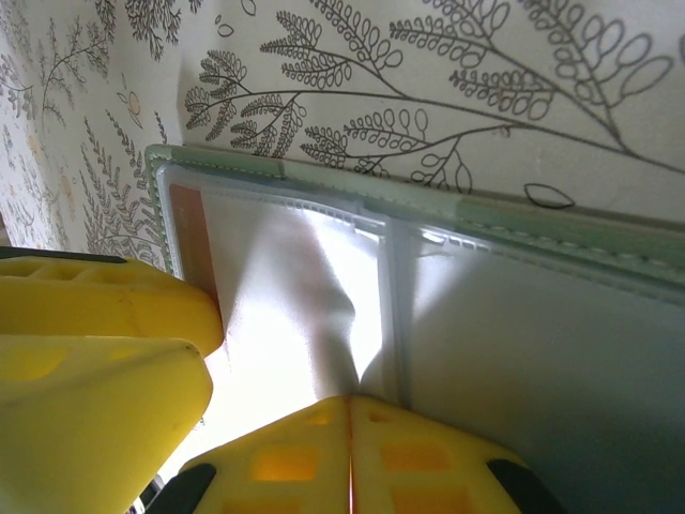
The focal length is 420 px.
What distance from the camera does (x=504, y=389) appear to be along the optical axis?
2.53 inches

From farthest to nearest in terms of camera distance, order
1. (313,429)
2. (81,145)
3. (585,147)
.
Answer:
(81,145), (313,429), (585,147)

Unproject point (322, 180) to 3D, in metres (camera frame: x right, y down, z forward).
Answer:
(-0.005, -0.015, 0.082)

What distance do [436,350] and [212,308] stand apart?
7.0 centimetres

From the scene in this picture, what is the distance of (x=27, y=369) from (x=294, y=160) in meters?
0.063

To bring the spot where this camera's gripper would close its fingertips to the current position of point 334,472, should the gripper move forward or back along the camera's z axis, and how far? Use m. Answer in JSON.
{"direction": "back", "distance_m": 0.033}

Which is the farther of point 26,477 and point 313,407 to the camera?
point 313,407

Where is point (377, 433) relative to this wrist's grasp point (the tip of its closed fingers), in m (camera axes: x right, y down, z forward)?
(0.004, -0.005, -0.021)

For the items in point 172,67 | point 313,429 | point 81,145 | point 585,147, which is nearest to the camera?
point 585,147

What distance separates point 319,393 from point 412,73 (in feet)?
0.234

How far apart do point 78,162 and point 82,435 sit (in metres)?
0.177

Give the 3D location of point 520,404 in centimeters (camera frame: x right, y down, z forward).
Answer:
(2.7, 2.2, 6.3)

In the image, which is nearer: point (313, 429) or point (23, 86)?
point (313, 429)

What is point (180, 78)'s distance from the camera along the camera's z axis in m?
0.112

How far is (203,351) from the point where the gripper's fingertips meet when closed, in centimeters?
4.9

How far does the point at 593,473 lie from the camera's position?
0.059 m

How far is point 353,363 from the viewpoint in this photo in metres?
0.087

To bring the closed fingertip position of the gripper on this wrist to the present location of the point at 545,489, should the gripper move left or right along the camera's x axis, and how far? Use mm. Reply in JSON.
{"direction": "right", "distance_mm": 26}

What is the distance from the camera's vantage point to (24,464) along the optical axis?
6.0 cm

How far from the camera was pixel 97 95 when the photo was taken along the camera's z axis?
0.158 m

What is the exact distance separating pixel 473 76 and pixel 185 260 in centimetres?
9.6

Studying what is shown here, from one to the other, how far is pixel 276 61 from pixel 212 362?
0.319 ft

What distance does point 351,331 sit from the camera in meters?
0.083

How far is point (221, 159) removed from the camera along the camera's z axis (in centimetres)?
10.6

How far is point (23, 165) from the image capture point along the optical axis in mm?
299

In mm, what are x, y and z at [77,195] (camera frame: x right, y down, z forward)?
(-142, -32, 219)
